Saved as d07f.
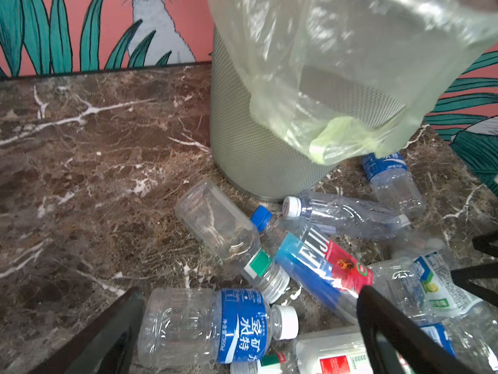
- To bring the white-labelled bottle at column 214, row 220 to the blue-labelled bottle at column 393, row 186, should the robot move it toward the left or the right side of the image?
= right
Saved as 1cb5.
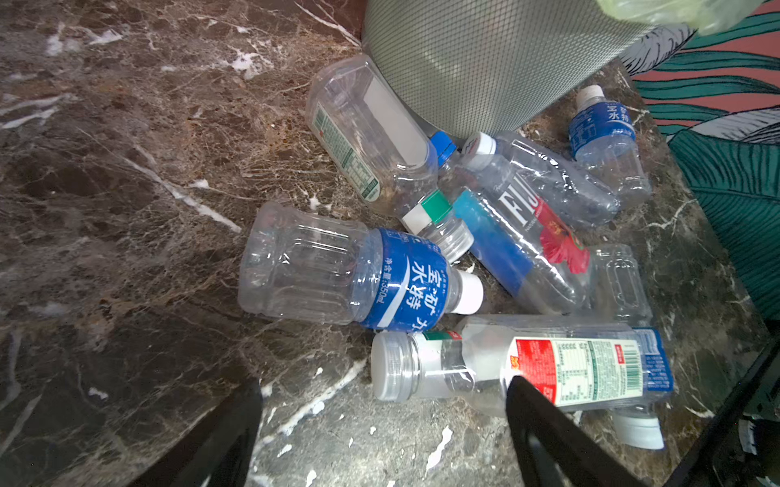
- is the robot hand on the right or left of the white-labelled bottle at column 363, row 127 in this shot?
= right
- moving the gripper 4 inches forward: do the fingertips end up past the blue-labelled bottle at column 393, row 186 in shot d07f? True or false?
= False
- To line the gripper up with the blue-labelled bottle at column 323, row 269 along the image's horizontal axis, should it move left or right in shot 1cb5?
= left
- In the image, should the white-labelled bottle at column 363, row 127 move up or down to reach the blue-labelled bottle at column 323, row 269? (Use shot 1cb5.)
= down
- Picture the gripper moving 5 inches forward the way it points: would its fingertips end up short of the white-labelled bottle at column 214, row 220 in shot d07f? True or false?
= True
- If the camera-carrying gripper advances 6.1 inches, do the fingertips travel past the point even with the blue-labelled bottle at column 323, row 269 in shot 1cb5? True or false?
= True
